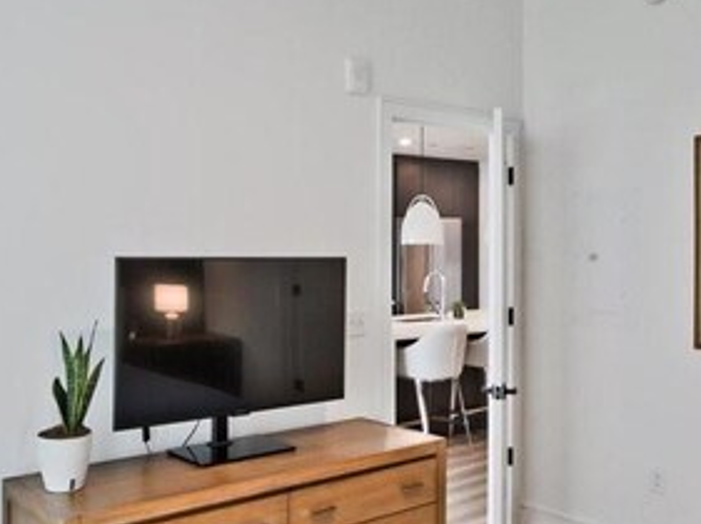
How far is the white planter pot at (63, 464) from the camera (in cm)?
248.6
